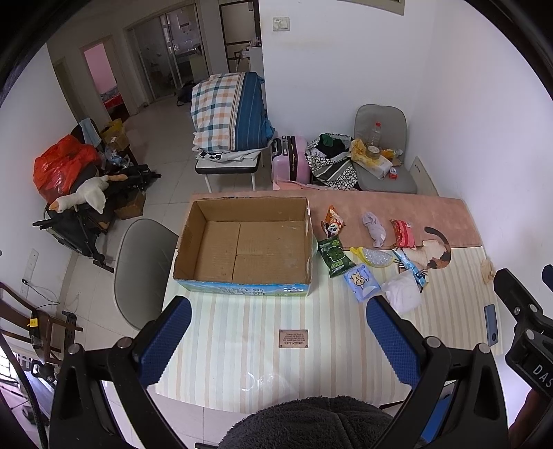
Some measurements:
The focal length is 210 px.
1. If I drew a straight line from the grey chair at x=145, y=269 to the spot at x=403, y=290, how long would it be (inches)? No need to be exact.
30 in
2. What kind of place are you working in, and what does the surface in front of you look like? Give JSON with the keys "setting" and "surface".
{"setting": "indoor room", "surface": "pale table with thin stripes"}
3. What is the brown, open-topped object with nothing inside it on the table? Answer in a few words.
An empty cardboard box
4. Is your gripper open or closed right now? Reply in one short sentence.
My gripper is open.
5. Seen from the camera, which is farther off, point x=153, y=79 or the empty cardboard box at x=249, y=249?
Point x=153, y=79
